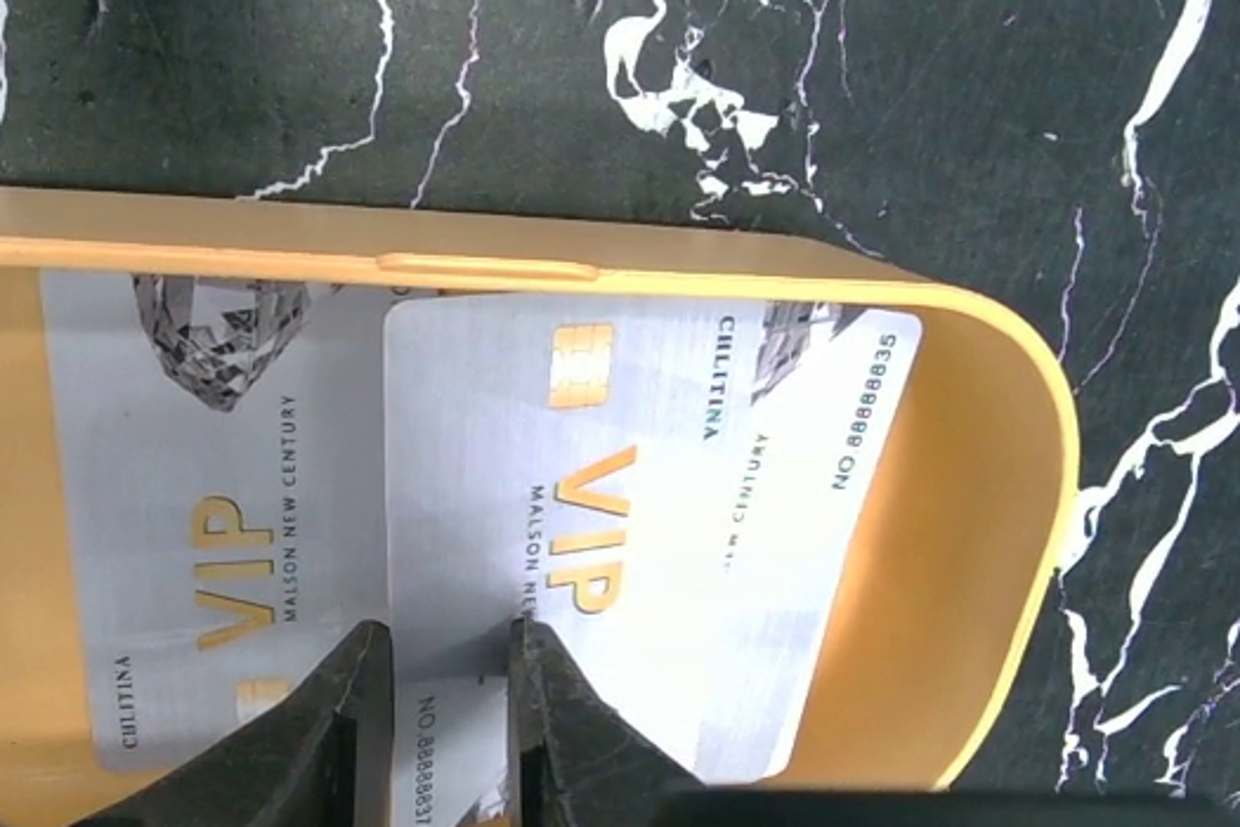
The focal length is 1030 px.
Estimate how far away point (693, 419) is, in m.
0.146
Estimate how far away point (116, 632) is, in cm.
15.9
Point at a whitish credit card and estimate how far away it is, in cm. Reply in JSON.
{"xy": [563, 395], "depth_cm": 14.1}
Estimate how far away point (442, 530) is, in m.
0.149
